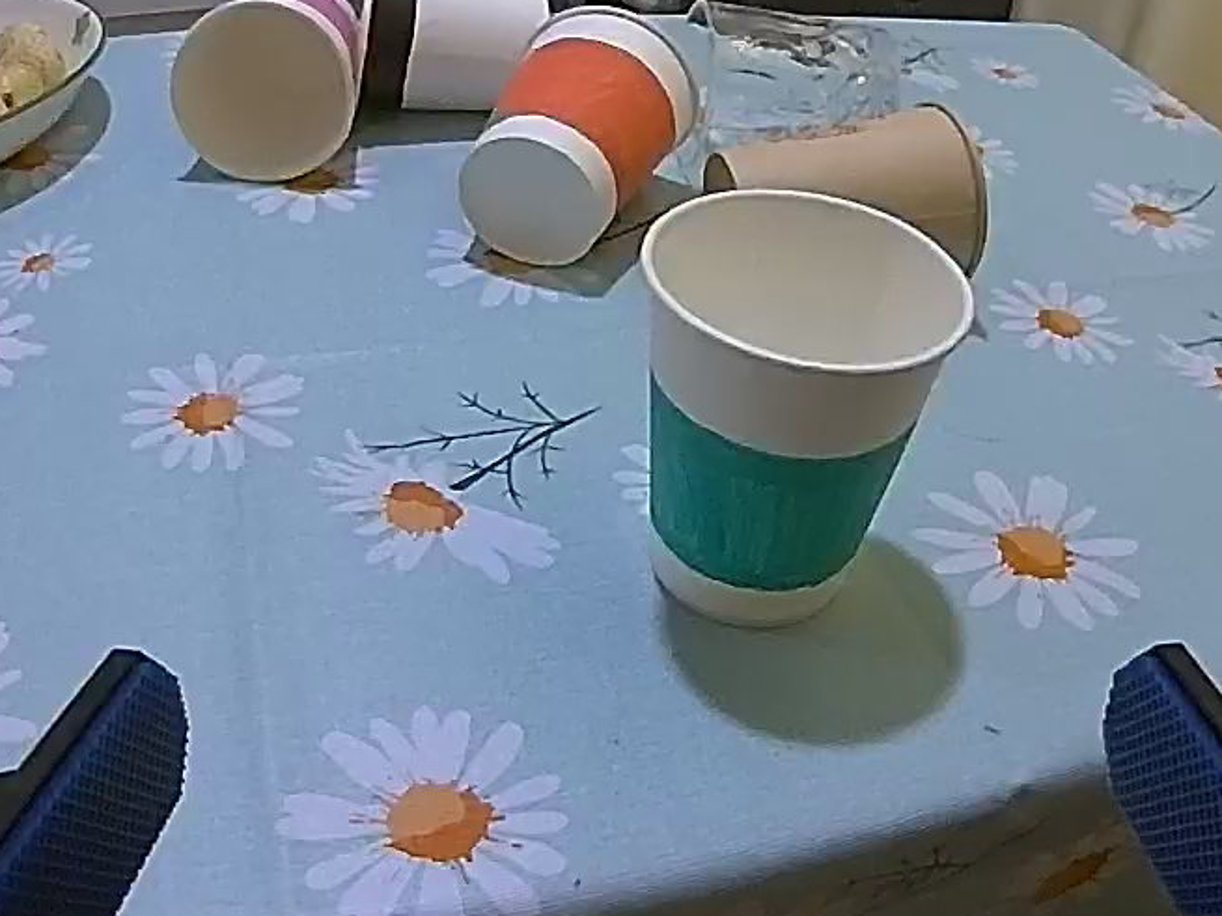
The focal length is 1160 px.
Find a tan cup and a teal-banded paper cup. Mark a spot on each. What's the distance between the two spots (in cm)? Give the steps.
Tan cup: pixel (911, 166), depth: about 38.9 cm
Teal-banded paper cup: pixel (808, 327), depth: about 29.1 cm
Offset in the image plane: about 7.5 cm
Depth offset = 38.9 - 29.1 = 9.8 cm
Straight-line distance = sqrt(offset in the image plane^2 + depth offset^2) = sqrt(7.5^2 + 9.8^2) = 12.3 cm
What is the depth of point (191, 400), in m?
0.332
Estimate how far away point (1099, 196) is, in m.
0.523
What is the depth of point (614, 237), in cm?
43.9
